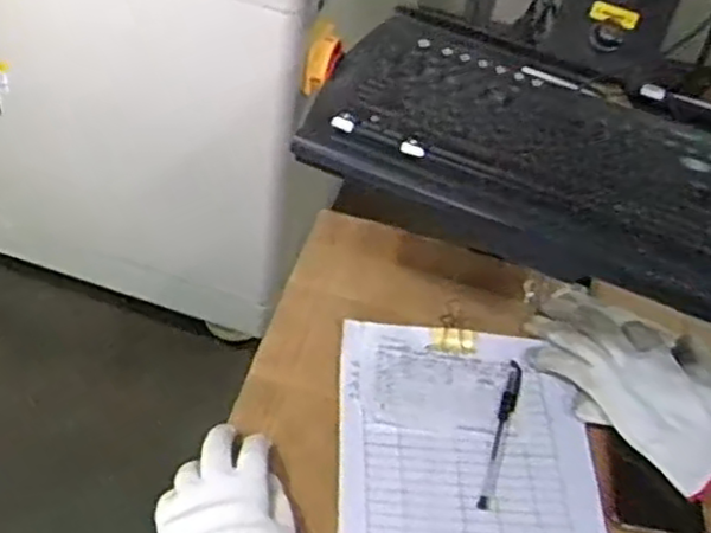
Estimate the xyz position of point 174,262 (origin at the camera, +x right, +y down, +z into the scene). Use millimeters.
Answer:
(-289, -7, 1327)

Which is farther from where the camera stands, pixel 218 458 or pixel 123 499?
pixel 123 499

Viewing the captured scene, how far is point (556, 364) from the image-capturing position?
29.83 inches

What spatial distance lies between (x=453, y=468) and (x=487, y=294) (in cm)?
19.0

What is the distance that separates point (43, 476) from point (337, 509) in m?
0.997

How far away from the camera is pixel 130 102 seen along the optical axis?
3.765ft

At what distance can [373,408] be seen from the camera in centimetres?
72.1

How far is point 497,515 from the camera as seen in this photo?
0.675 metres

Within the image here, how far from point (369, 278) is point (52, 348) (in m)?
0.870

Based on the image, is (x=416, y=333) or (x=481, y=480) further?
(x=416, y=333)

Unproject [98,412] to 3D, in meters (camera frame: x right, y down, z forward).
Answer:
(-0.464, 0.265, 1.491)

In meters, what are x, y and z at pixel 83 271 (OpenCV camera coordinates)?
(-0.460, 0.009, 1.394)

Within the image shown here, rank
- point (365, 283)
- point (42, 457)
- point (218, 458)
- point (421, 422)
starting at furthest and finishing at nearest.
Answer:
1. point (42, 457)
2. point (365, 283)
3. point (421, 422)
4. point (218, 458)

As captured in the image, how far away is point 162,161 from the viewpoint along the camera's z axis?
3.961ft

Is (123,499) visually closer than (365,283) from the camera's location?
No

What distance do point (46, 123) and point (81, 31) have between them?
6.64 inches

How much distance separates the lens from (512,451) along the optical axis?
0.715 m

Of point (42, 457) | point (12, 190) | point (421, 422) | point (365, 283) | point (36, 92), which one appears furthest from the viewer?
point (42, 457)

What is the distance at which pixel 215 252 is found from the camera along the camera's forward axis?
129.3cm

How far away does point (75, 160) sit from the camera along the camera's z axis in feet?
4.008

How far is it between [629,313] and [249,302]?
68.1cm

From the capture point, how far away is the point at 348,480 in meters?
0.680

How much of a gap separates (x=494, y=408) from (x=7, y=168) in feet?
2.860
